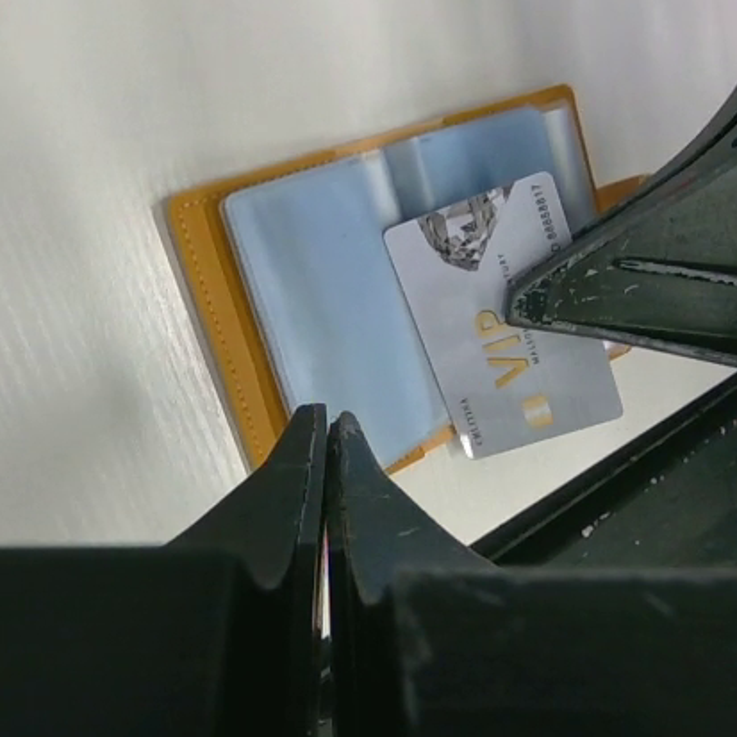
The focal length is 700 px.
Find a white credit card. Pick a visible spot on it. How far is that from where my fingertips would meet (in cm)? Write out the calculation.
Where the fingertips would meet: at (324, 430), depth ≈ 14.9 cm
White credit card: at (518, 388), depth ≈ 23.0 cm
Forward = object depth − fingertip depth = 23.0 − 14.9 = 8.1 cm
Right of the fingertips ≈ 6.5 cm
Down from the fingertips ≈ -0.3 cm
Total distance = √(forward² + right² + down²) = √(8.1² + 6.5² + (-0.3)²) = 10.4 cm
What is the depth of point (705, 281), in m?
0.199
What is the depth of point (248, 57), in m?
0.201
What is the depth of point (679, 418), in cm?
31.3
